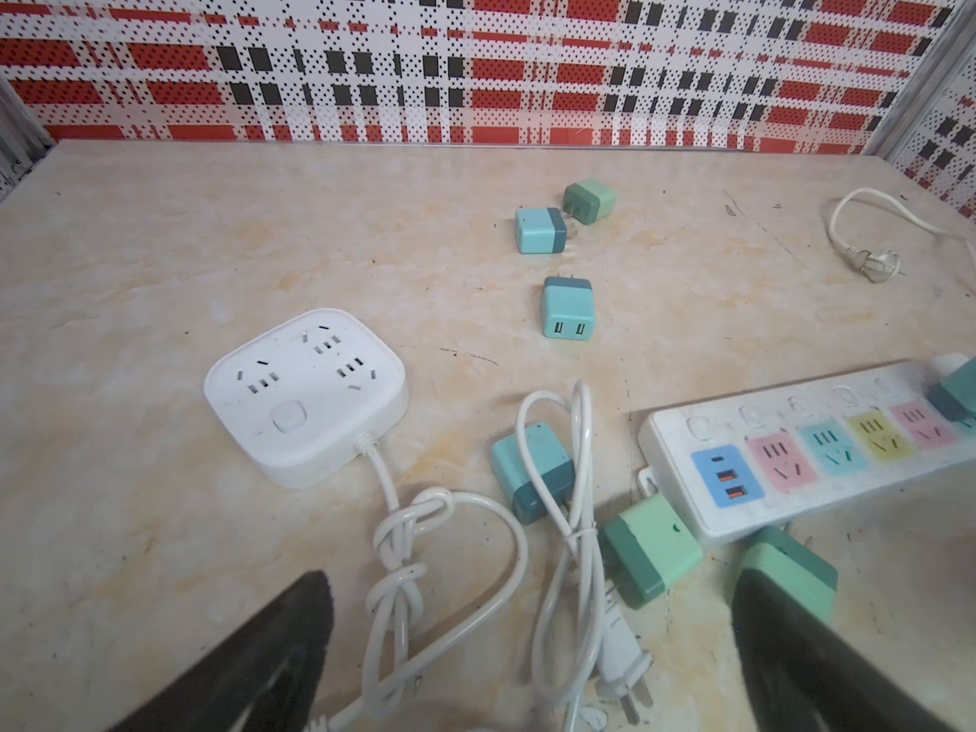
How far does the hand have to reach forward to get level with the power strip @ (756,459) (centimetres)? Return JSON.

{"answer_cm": 14.2}

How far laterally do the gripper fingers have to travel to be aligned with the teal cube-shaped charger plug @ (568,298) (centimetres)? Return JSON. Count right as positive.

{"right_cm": 3.4}

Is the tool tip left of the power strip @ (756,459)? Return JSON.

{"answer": true}

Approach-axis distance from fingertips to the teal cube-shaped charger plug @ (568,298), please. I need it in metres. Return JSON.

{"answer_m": 0.260}

